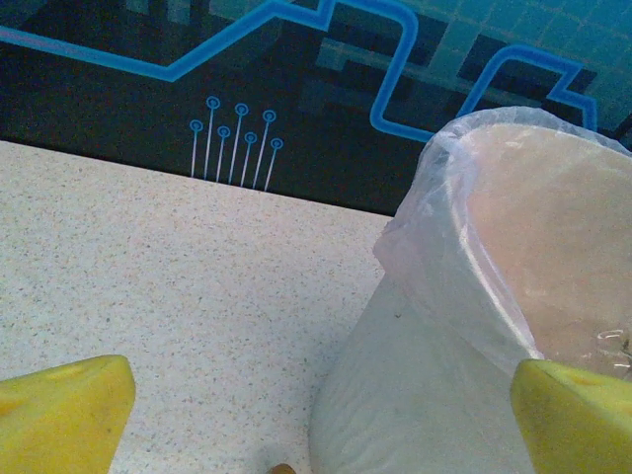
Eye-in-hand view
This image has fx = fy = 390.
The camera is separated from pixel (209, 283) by 46cm.
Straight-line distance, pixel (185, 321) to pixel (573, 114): 57cm.
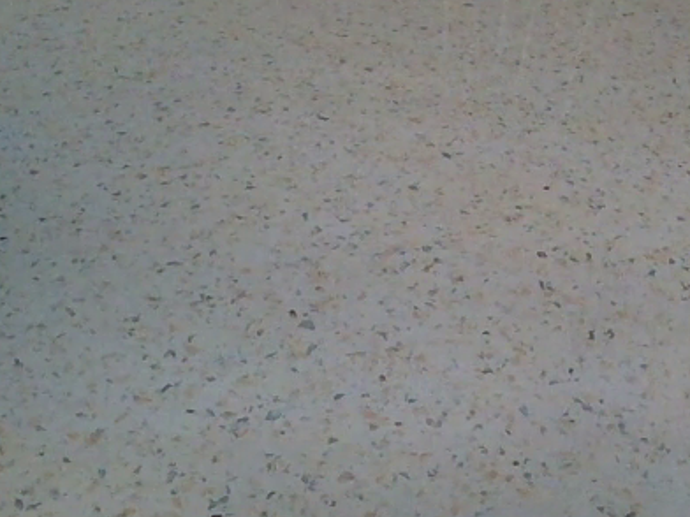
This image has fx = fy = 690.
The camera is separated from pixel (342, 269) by 24cm.
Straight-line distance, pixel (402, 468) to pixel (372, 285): 7cm.
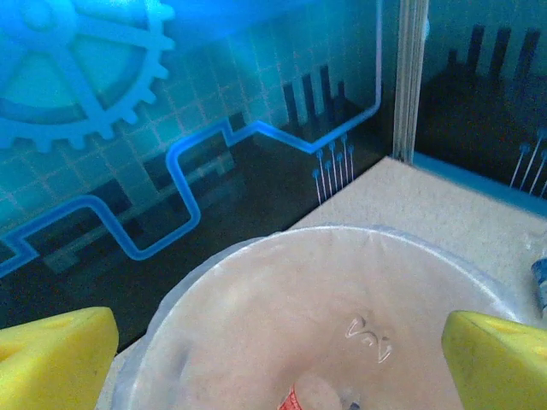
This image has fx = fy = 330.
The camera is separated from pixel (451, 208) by 68cm.
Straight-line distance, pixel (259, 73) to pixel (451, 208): 47cm.
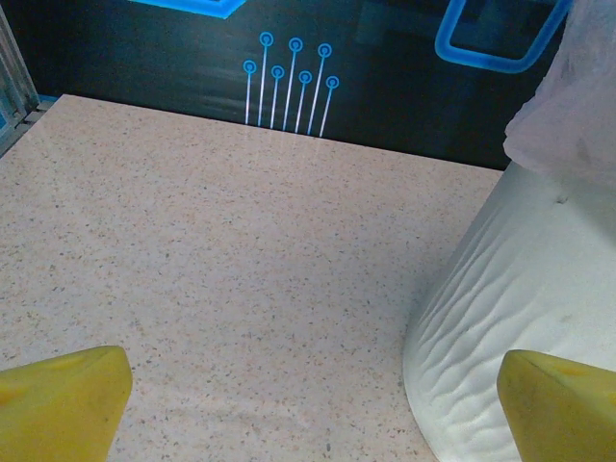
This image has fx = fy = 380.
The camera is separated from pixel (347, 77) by 49cm.
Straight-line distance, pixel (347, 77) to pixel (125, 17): 28cm.
